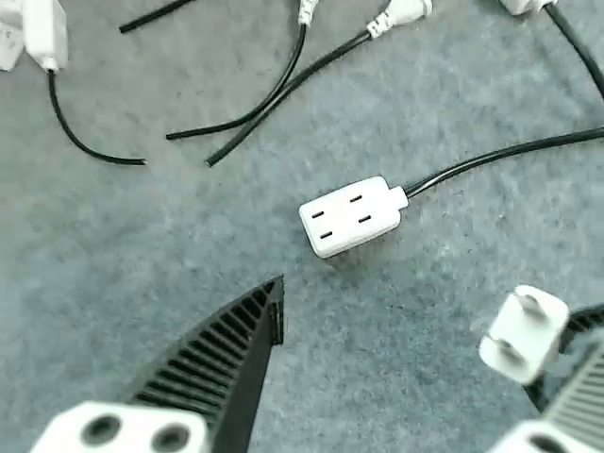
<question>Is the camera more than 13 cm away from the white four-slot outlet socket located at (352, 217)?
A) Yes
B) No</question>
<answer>A) Yes</answer>
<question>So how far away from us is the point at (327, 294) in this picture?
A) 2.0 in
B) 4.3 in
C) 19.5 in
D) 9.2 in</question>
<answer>D) 9.2 in</answer>
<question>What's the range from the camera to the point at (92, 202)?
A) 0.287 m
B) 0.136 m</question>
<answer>A) 0.287 m</answer>
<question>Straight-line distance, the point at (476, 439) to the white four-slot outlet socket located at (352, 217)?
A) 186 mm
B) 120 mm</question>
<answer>B) 120 mm</answer>
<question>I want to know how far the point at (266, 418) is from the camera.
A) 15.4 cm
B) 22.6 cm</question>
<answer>B) 22.6 cm</answer>
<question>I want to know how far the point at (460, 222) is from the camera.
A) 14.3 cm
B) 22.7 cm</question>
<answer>B) 22.7 cm</answer>
